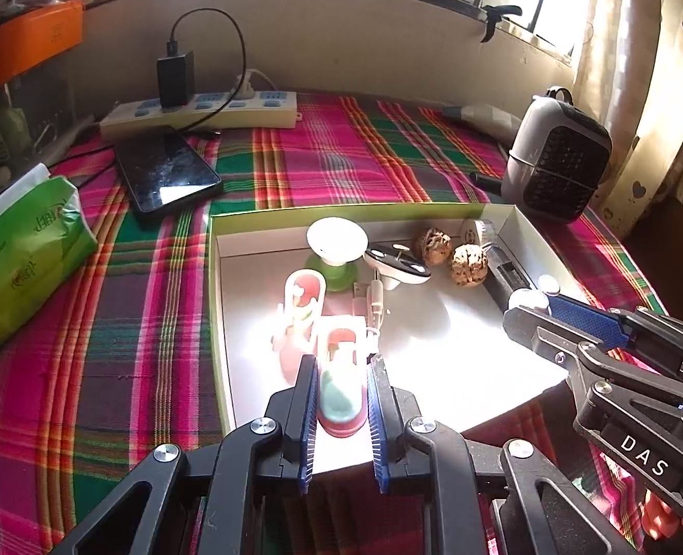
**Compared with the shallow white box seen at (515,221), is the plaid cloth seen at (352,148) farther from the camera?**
Yes

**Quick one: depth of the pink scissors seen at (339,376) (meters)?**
About 0.11 metres

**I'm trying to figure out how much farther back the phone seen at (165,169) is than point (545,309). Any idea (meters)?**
About 0.11 metres

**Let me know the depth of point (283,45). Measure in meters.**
About 0.39 metres

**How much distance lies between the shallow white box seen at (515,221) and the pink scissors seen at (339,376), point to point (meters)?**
About 0.22 metres

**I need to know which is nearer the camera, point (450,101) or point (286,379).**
Point (286,379)

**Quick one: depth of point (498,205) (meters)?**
About 0.24 metres

